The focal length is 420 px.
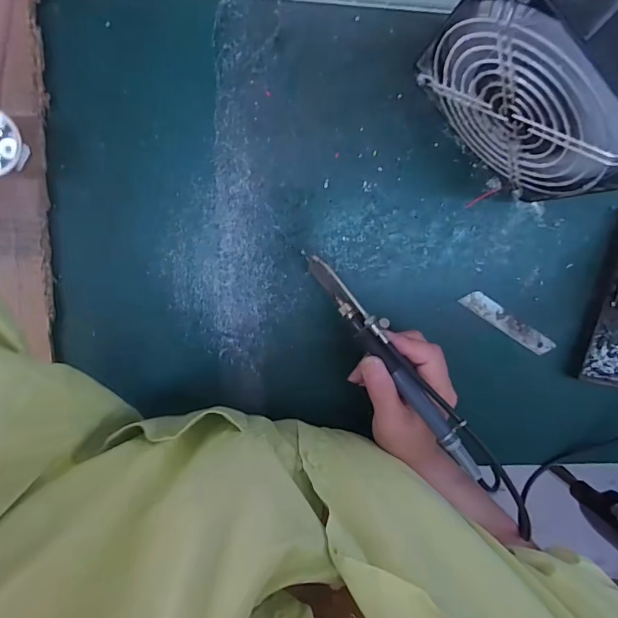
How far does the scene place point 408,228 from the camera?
0.365 m

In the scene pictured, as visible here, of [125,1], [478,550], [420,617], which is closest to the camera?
[420,617]

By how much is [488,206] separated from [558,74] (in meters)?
0.147

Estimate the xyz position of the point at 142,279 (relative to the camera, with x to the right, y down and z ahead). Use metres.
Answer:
(-0.140, -0.025, 0.353)

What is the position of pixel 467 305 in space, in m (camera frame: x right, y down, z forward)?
(0.144, -0.003, 0.381)

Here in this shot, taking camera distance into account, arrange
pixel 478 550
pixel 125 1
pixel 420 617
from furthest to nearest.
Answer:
pixel 125 1 > pixel 478 550 > pixel 420 617

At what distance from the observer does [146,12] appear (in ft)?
1.044

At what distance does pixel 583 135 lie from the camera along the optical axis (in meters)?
0.245

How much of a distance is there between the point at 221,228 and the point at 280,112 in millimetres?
106

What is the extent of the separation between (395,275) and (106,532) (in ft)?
0.915

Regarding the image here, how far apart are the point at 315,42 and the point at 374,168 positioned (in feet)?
0.352

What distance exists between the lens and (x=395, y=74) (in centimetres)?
34.2

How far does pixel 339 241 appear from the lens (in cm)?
36.0

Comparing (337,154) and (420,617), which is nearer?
(420,617)

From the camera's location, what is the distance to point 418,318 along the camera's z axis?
1.229ft

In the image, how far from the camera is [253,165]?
34.5 cm

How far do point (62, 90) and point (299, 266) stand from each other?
22.7 centimetres

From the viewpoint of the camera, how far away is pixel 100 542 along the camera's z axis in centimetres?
18.5

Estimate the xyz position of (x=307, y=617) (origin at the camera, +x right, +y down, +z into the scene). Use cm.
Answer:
(-0.1, 14.7, 20.0)

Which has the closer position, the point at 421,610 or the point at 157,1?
the point at 421,610

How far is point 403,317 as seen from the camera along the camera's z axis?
0.373m

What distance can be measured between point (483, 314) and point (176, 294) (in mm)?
275

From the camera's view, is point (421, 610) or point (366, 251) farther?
point (366, 251)
